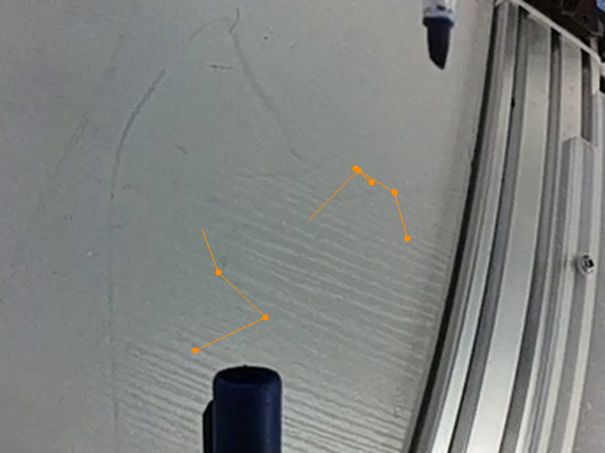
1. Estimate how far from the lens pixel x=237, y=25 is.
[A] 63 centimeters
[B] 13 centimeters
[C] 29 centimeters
C
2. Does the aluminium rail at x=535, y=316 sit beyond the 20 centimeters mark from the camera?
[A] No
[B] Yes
B
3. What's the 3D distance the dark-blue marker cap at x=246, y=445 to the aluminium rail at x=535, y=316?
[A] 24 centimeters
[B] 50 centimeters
A
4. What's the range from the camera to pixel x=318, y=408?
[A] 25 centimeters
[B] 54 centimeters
A
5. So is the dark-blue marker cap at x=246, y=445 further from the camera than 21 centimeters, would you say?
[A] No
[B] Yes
A
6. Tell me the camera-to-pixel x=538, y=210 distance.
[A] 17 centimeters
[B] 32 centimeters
B
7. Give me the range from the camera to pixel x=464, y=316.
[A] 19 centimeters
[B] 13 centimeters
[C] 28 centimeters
C
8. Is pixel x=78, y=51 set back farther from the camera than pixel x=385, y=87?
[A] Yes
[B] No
B
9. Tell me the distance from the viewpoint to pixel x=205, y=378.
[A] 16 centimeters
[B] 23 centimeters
B
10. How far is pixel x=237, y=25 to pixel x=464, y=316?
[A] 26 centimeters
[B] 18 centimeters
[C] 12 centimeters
B
